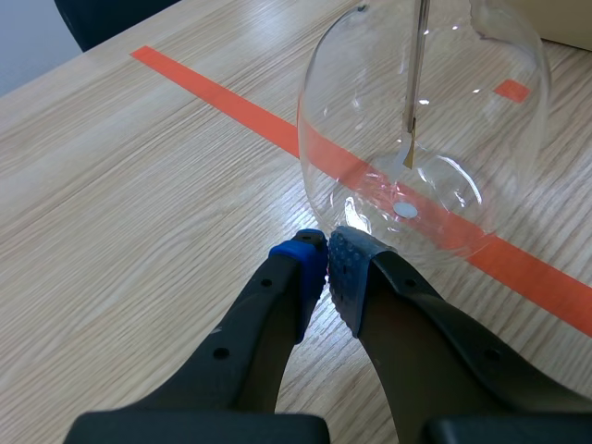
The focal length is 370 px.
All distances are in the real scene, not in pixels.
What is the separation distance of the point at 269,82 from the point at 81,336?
0.695 ft

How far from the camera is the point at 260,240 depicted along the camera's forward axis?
0.626 feet

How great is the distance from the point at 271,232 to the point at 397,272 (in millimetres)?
108

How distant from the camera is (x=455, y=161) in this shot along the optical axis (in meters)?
0.196

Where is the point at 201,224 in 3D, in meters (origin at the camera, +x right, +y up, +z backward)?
(-0.055, 0.003, -0.206)

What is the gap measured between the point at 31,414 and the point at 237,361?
0.153 meters

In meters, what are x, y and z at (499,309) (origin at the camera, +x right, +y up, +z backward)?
(0.081, -0.032, -0.146)

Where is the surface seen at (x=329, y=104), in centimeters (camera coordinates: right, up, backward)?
(2.1, 8.5, -24.6)

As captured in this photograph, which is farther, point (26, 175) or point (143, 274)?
point (26, 175)

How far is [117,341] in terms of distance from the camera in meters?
0.172

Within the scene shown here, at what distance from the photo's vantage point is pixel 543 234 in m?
0.162

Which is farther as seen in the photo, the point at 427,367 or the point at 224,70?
the point at 224,70

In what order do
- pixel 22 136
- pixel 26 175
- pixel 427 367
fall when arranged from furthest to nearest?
pixel 22 136
pixel 26 175
pixel 427 367

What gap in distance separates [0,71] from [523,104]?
0.952 metres

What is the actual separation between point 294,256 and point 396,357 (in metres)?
0.038

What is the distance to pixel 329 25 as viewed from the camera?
1.037 ft

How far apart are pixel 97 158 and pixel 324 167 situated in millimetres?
171

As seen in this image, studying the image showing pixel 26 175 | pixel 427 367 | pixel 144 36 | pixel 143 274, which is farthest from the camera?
pixel 144 36

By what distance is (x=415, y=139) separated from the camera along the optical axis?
211mm

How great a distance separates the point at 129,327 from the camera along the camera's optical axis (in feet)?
0.574

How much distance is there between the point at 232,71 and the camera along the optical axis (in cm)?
30.0

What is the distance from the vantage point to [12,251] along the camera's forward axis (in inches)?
8.79

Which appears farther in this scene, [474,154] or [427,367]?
[474,154]
